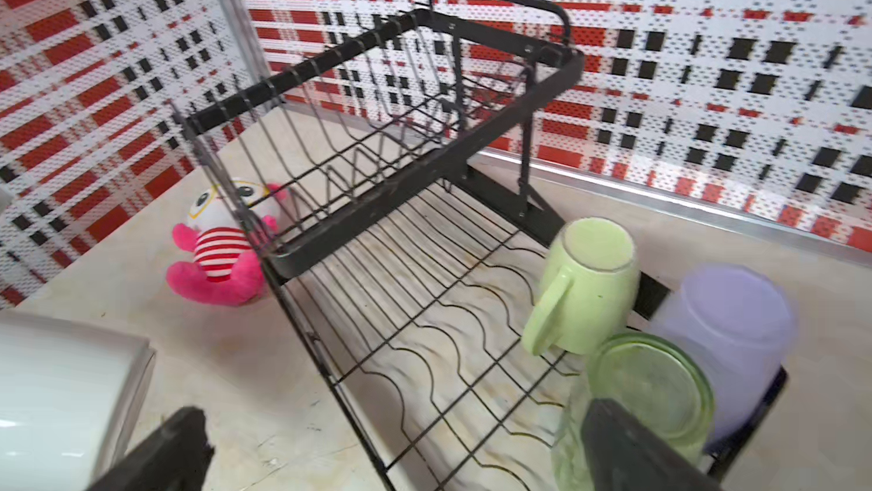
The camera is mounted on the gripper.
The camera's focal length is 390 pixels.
False or true: from the camera, it is false that the lilac tumbler is right of the pale green mug at column 592, row 274? Format: JSON
Answer:
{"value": "false"}
Which way could the white ceramic mug at column 21, row 422 slide in the image and risk hitting the lilac tumbler, right or left? Format: JSON
Answer:
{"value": "right"}
Suppose the pale green mug at column 592, row 274 and the white ceramic mug at column 21, row 422 were shifted, keeping their distances from the camera, so it looked straight through both. Which would be in front, the white ceramic mug at column 21, row 422 or the pale green mug at column 592, row 274? Format: JSON
Answer:
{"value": "the white ceramic mug"}
Is the claim 'the lilac tumbler is nearer the camera than the white ceramic mug at column 21, row 422' false? Format: JSON
Answer:
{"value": "yes"}
Suppose the wrist-camera picture is spun 180 degrees. Of the white ceramic mug at column 21, row 422 or the lilac tumbler, which ends up closer to the image's top? Format: JSON
Answer:
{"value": "the white ceramic mug"}
If the robot was trying to centre the pale green mug at column 592, row 274, did its aim overshoot to the left? Format: JSON
Answer:
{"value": "yes"}
